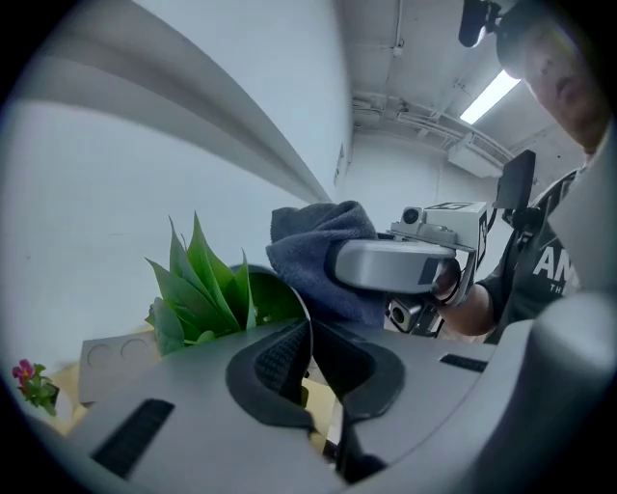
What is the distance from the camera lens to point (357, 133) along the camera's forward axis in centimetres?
234.8

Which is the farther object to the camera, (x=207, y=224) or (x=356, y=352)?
(x=207, y=224)

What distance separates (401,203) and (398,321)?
101.35 inches

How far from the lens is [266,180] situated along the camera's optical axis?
761mm

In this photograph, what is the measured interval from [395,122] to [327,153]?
1.941m

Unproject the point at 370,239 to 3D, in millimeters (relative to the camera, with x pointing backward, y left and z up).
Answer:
(-87, -39, 4)

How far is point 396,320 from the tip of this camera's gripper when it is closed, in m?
0.092

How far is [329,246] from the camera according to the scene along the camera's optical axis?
0.082 meters

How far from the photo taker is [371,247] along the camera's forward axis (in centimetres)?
7.6

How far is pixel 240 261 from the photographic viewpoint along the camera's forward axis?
750 mm

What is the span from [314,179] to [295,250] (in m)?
1.180

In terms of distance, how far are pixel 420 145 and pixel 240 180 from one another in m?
3.163

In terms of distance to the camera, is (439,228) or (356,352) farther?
(439,228)

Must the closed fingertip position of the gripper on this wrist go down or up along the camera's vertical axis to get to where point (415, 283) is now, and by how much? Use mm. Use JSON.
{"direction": "up", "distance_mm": 29}

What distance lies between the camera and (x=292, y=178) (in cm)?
104.5

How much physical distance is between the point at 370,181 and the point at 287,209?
8.728 ft

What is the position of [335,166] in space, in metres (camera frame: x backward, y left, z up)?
(-1.624, -0.313, 0.969)

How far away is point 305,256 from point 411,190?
2.783 meters

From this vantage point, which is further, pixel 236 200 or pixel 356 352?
pixel 236 200

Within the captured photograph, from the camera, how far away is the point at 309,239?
0.080 metres

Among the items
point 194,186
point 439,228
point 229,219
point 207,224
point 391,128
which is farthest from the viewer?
point 391,128

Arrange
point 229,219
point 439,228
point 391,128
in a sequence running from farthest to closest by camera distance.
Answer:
point 391,128 → point 229,219 → point 439,228

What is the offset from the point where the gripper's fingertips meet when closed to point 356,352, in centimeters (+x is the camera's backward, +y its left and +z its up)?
(4.7, -1.6, -0.1)

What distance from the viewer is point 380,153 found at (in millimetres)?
2220

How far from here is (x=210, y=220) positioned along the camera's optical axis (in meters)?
0.501

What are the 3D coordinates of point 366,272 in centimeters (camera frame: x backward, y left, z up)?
(-7.8, -3.2, -1.5)

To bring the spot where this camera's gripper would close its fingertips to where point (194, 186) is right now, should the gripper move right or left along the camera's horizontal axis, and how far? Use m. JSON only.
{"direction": "left", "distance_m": 0.394}
